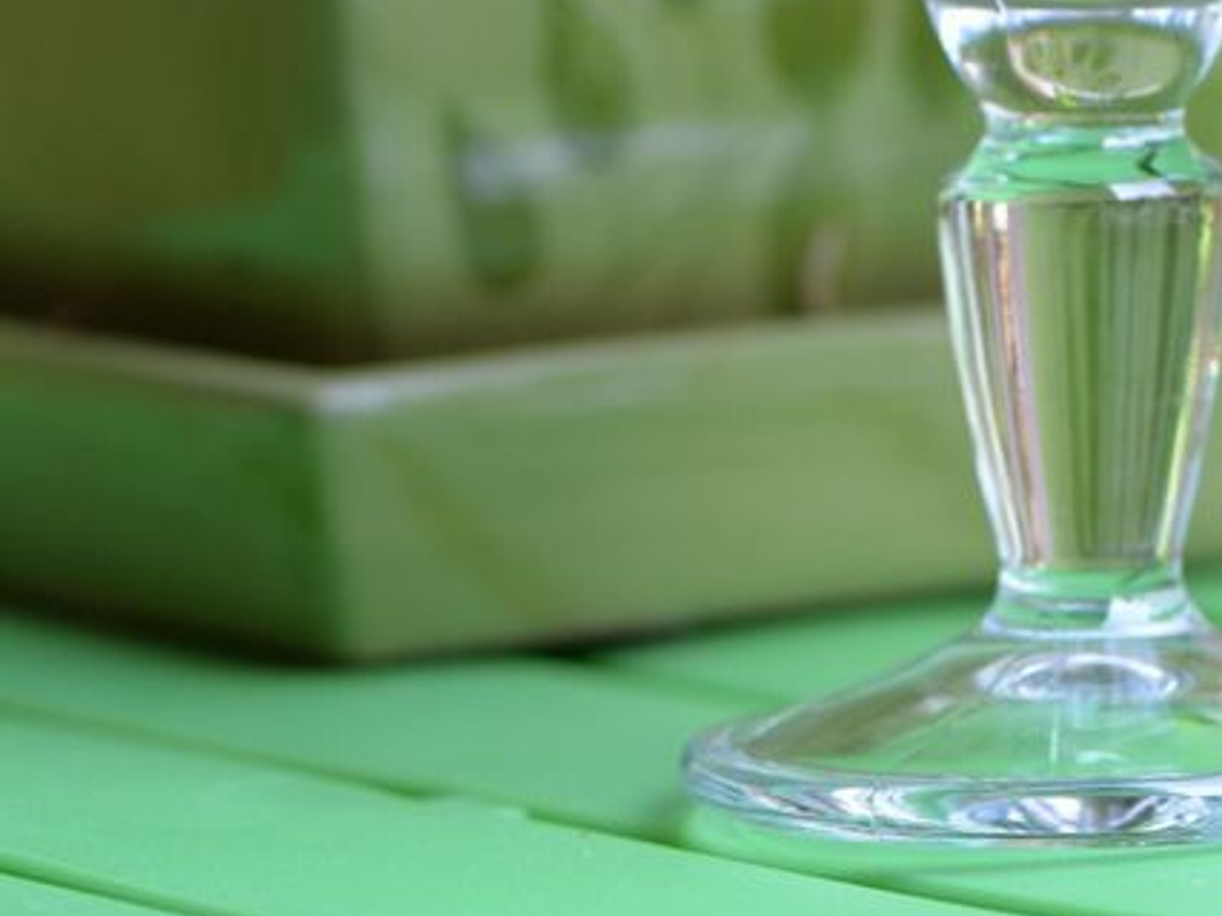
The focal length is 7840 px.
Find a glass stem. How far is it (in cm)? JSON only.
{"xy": [1088, 310], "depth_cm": 63.4}
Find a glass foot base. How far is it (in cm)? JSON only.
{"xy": [1088, 745], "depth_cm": 62.9}
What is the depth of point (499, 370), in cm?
69.8
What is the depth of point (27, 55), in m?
0.723
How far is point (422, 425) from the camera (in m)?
0.692
